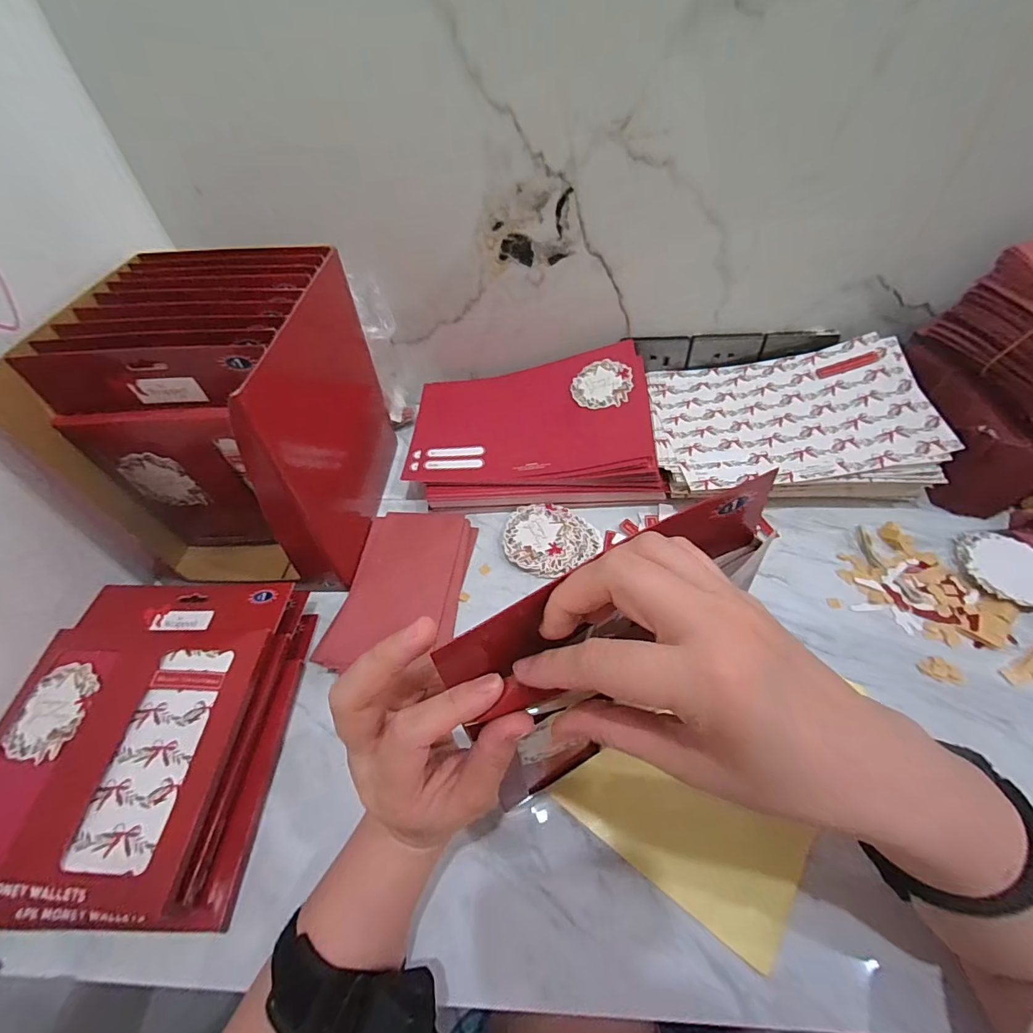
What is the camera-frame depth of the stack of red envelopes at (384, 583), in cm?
48.5
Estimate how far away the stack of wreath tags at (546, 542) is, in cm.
51.0
